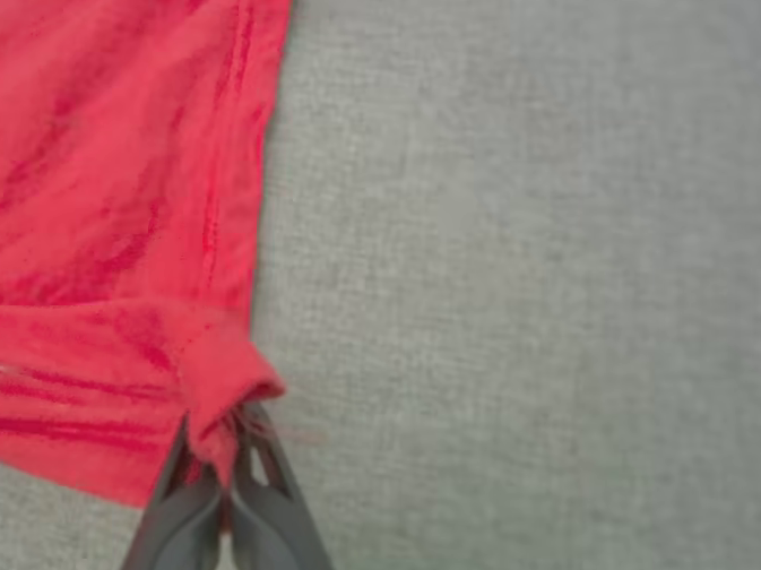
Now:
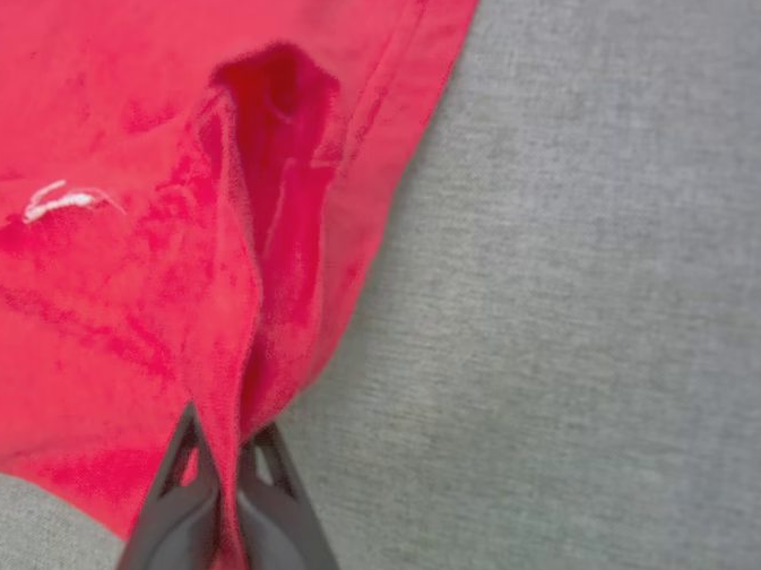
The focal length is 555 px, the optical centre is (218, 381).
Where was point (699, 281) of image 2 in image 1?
[436, 434]
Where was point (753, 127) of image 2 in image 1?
[480, 300]
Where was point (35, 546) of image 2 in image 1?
out of view
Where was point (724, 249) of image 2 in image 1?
[457, 405]
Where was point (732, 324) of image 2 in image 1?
[466, 474]
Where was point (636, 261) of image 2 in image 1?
[381, 414]
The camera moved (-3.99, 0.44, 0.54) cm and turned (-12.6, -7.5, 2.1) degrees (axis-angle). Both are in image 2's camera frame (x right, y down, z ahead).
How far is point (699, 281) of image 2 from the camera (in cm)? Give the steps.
Same point in image 1: (436, 434)
Lens distortion: too large to triangulate
Depth by eye ≈ 12.8 cm
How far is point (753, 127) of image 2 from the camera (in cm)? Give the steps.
Same point in image 1: (480, 300)
Lens distortion: too large to triangulate
Depth by eye ≈ 12.8 cm
